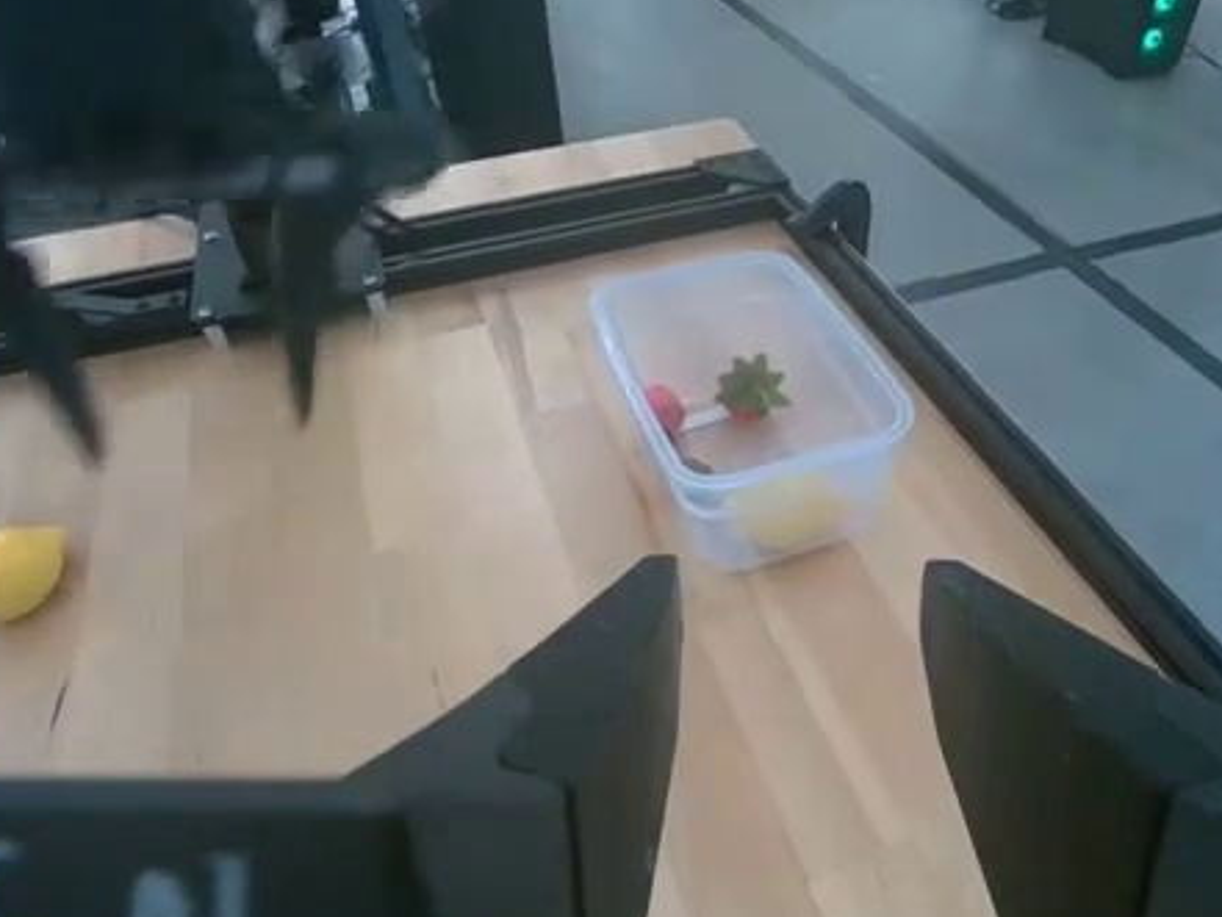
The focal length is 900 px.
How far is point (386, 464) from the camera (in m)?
0.525
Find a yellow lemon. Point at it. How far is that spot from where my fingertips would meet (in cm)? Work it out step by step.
Where the fingertips would meet: at (799, 625), depth ≈ 10.9 cm
Yellow lemon: at (4, 569), depth ≈ 42.9 cm
Forward = object depth - fingertip depth = 42.9 - 10.9 = 32.0 cm
Right of the fingertips ≈ -35.3 cm
Down from the fingertips ≈ 2.8 cm
Distance = sqrt(forward^2 + right^2 + down^2) = sqrt(32.0^2 + (-35.3)^2 + 2.8^2) = 47.7 cm
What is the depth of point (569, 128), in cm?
294.5
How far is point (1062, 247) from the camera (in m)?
2.363
